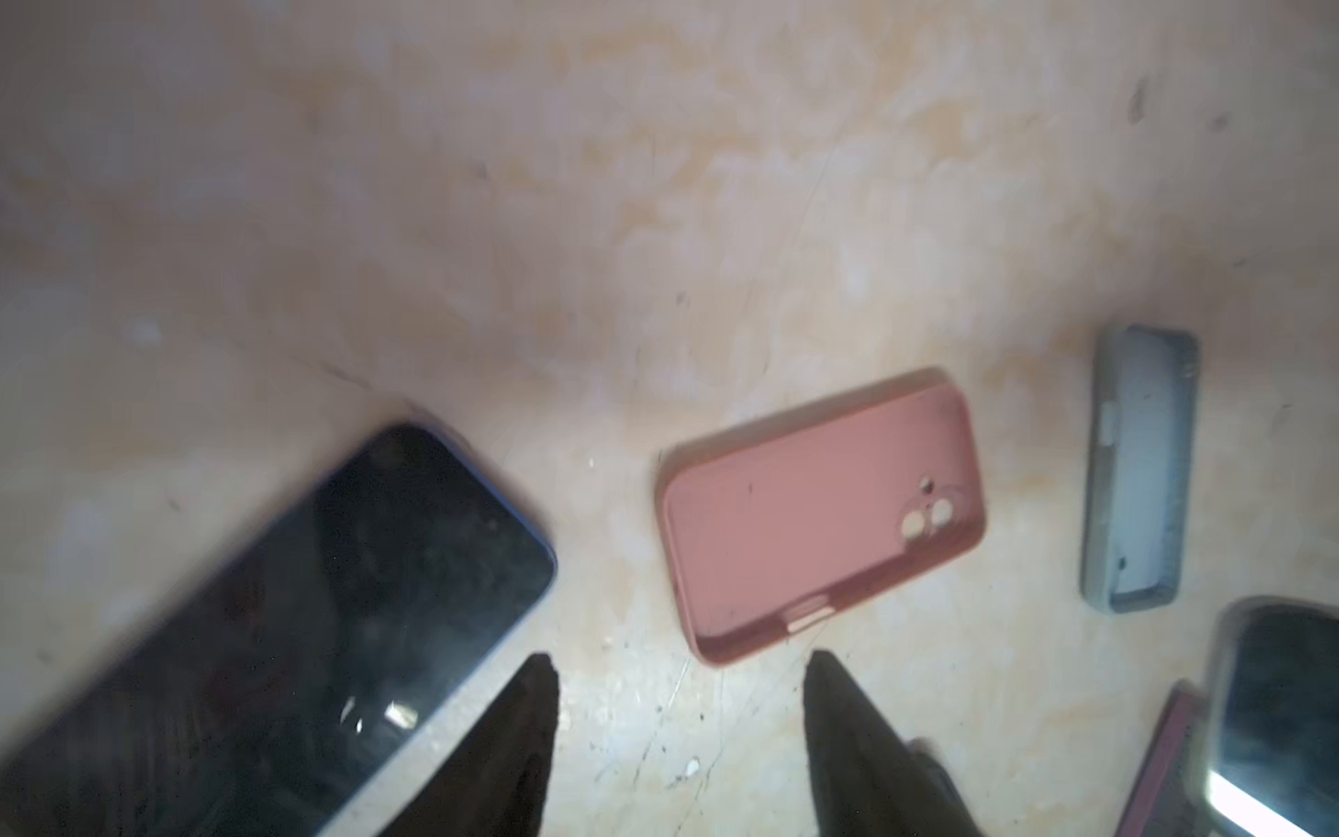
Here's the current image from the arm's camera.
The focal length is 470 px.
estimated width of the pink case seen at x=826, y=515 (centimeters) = 8.7
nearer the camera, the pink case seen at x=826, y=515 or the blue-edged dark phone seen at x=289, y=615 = blue-edged dark phone
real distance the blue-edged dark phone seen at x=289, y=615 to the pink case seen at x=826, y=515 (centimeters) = 18.9
